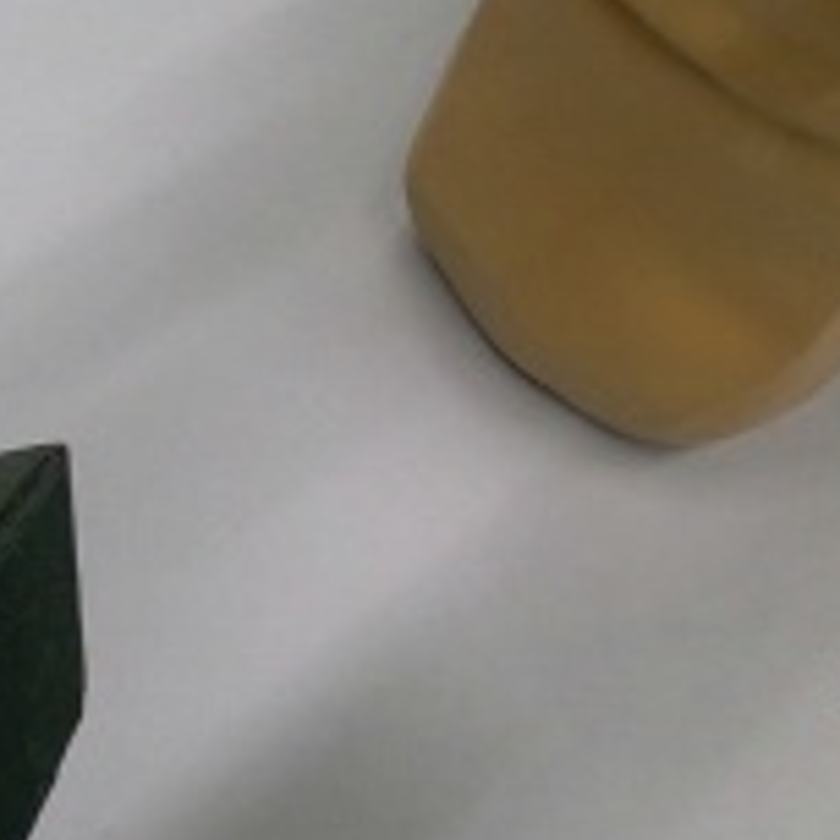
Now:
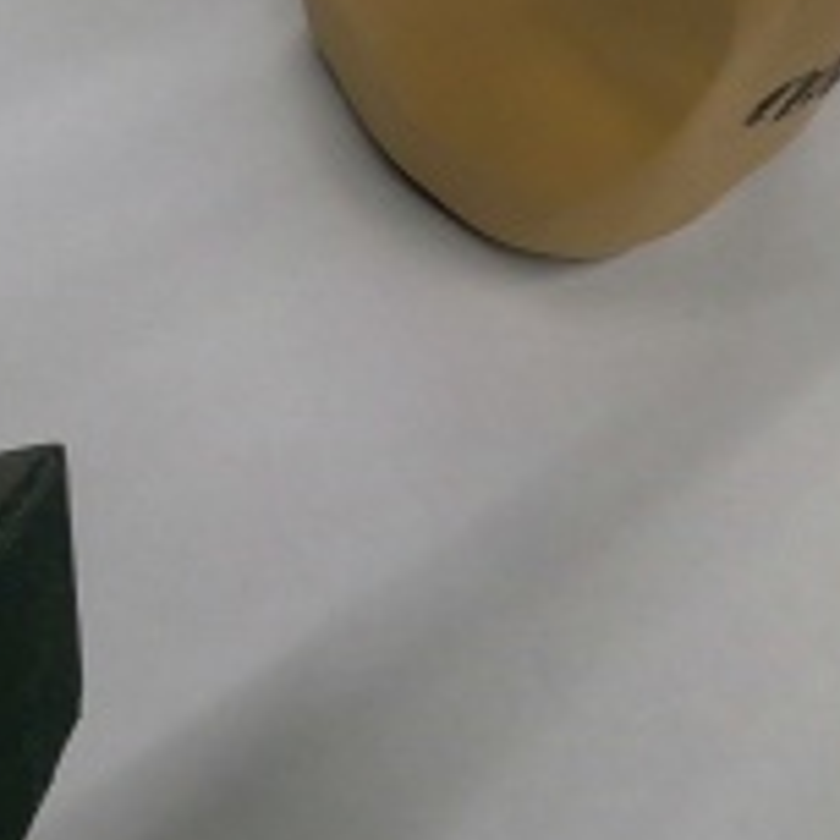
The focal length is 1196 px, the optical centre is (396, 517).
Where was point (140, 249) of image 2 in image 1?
[272, 480]
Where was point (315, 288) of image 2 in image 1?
[444, 499]
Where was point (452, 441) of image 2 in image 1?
[592, 647]
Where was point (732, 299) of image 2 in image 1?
out of view
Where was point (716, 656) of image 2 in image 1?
out of view
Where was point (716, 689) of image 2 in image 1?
out of view
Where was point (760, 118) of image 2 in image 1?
out of view
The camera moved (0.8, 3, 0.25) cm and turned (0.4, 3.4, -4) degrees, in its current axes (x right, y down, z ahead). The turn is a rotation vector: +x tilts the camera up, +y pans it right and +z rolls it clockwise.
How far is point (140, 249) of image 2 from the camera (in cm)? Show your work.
Match in image 1: (272, 480)
Lens distortion: small
Corrected for the turn = (272, 480) rotated by (-0.4, -3.4, 4) degrees = (202, 477)
Disparity in y = 477 - 249 = 228 px
Pixels from centre = 477 - 517 = -40 px
Depth = (focal length * move down - pixels from centre * move ahead) / disparity = (1196 * 3 - (-40) * 0.25) / 228 = (3588 - (-10)) / 228 = 3598 / 228 = 15.8 cm
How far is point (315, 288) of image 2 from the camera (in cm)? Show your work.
Match in image 1: (444, 499)
Lens distortion: small
Corrected for the turn = (444, 499) rotated by (-0.4, -3.4, 4) degrees = (374, 508)
Disparity in y = 508 - 288 = 220 px
Pixels from centre = 508 - 517 = -9 px
Depth = (focal length * move down - pixels from centre * move ahead) / disparity = (1196 * 3 - (-9) * 0.25) / 220 = (3588 - (-2.25)) / 220 = 3590.25 / 220 = 16.3 cm
